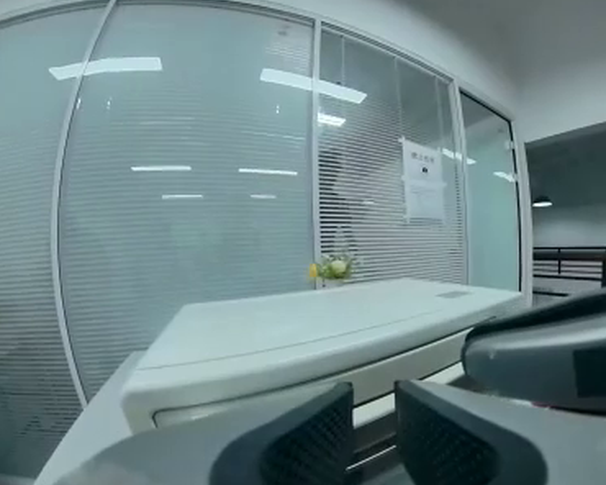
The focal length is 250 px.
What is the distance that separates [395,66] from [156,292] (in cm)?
174.6

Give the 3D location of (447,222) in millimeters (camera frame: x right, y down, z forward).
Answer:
(892, -138, 1364)

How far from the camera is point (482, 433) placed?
0.041 meters

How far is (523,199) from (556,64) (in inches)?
54.61

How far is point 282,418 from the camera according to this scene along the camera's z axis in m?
0.069

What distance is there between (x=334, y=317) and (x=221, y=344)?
11.6cm

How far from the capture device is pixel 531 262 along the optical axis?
165.4cm

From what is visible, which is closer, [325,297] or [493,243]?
[325,297]

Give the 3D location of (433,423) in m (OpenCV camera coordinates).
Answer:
(0.040, 0.060, 0.061)

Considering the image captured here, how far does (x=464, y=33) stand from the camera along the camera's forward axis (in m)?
1.506

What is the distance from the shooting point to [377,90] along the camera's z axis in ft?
4.097

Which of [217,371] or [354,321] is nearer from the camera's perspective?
[217,371]

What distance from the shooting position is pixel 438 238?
1.332 meters

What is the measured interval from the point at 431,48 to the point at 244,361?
7.055 ft

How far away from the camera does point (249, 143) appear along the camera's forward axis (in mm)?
1063

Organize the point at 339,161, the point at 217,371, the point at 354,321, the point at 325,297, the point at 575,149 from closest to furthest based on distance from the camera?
the point at 217,371 < the point at 354,321 < the point at 325,297 < the point at 339,161 < the point at 575,149

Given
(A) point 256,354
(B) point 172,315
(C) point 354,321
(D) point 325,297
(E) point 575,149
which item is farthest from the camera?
(E) point 575,149

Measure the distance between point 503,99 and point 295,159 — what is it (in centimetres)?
211.0

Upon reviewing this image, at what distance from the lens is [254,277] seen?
3.445 feet

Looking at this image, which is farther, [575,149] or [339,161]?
[575,149]

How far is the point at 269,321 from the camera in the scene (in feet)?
0.843

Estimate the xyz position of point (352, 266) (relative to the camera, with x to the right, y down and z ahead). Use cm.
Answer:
(23.6, 11.4, 116.6)

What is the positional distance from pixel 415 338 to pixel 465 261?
156.9 cm
